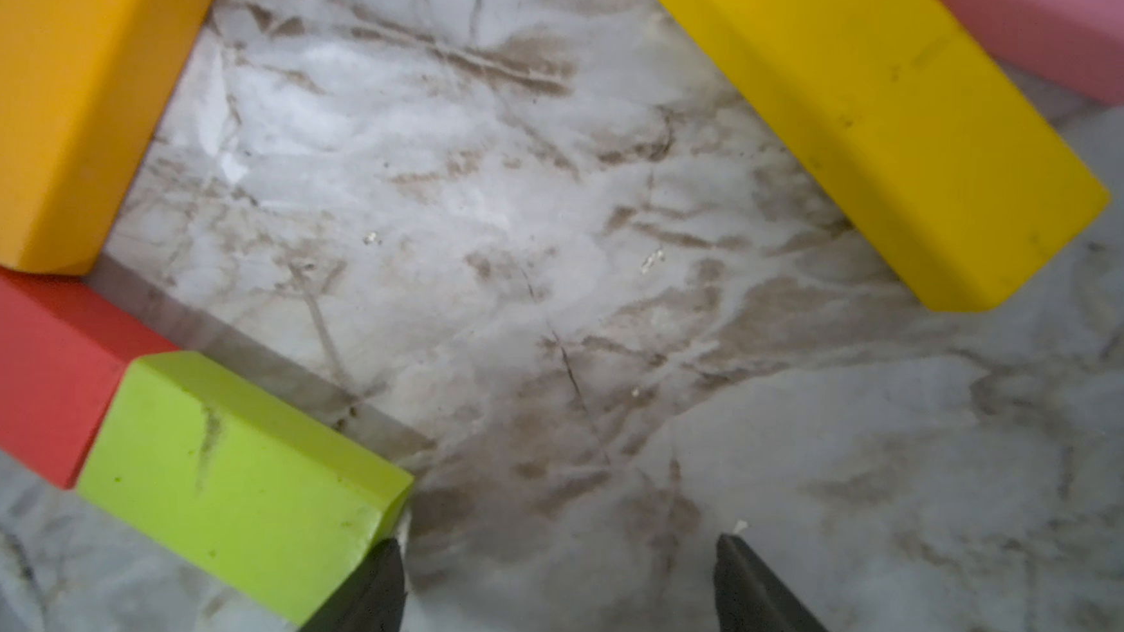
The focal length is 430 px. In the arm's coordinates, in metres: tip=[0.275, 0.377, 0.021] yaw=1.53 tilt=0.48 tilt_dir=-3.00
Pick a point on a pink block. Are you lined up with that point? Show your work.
Pink block: pixel (1069, 2)
Where the gripper would land: (565, 553)
Error right in the picture ≈ 0.091 m
Error up in the picture ≈ 0.104 m
Picture right, in the arm's axes = (cos(yaw), sin(yaw)) = (cos(1.53), sin(1.53)) = (0.041, 0.999)
Picture up, in the arm's axes = (-sin(yaw), cos(yaw)) = (-0.999, 0.041)
Move = error right * picture right + error up * picture up = 0.091 * (0.041, 0.999) + 0.104 * (-0.999, 0.041) = (-0.100, 0.095) m
Target = tip + move = (0.275, 0.377) + (-0.100, 0.095) = (0.175, 0.472) m
Length of the move = sqrt((-0.100)^2 + 0.095^2) = 0.138 m
Lined up (within 0.02 m)? 0.138 >= 0.02, so no
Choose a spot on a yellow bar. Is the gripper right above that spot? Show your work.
Yellow bar: pixel (937, 158)
Where the gripper would land: (565, 553)
Error right in the picture ≈ 0.069 m
Error up in the picture ≈ 0.078 m
Picture right, in the arm's axes = (cos(yaw), sin(yaw)) = (cos(1.53), sin(1.53)) = (0.041, 0.999)
Picture up, in the arm's axes = (-sin(yaw), cos(yaw)) = (-0.999, 0.041)
Move = error right * picture right + error up * picture up = 0.069 * (0.041, 0.999) + 0.078 * (-0.999, 0.041) = (-0.075, 0.072) m
Target = tip + move = (0.275, 0.377) + (-0.075, 0.072) = (0.200, 0.449) m
Length of the move = sqrt((-0.075)^2 + 0.072^2) = 0.104 m
Lined up (within 0.02 m)? 0.104 >= 0.02, so no
